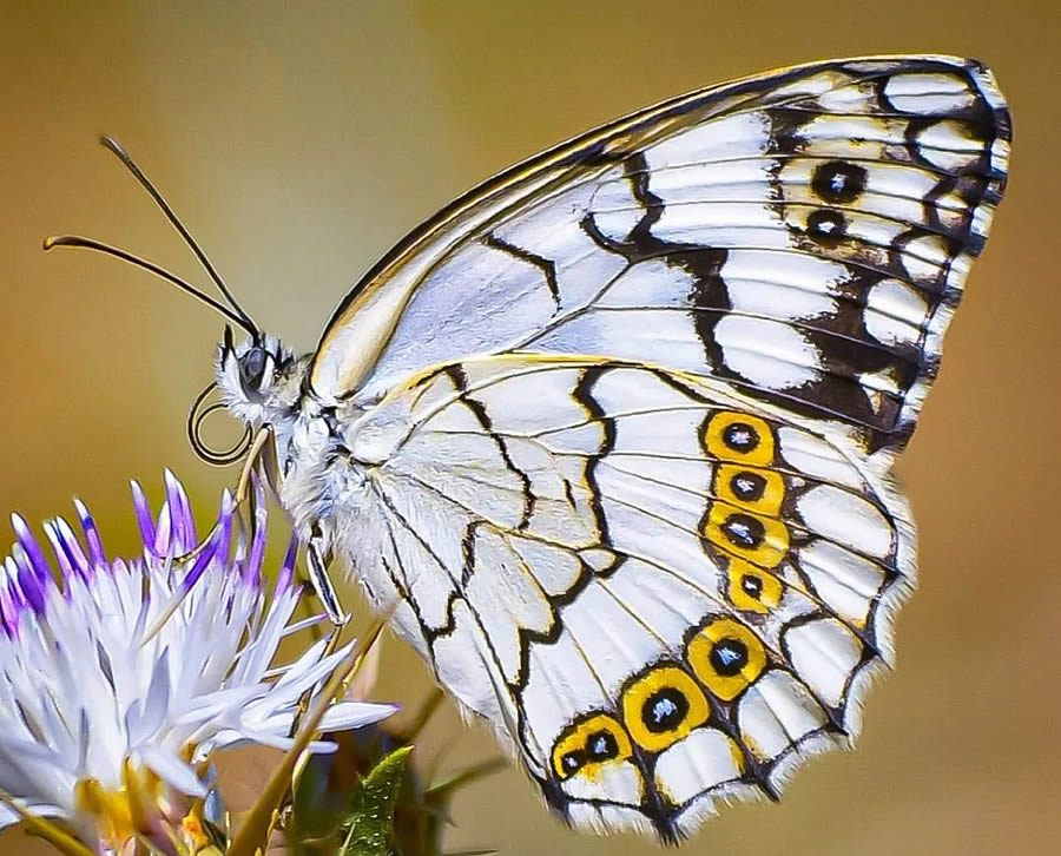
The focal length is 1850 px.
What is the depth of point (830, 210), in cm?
6.4
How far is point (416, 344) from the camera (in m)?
0.065
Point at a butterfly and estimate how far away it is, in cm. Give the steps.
Pixel: (653, 425)
Opposite edges: (455, 693), (922, 57)
Apparent size = √((922 − 455)² + (693 − 57)²) = 789 px
Real size ≈ 2.7 cm
Depth = focal length × real size ÷ apparent size = 1850 × 2.7 ÷ 789 = 6.3 cm
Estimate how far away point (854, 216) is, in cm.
6.4
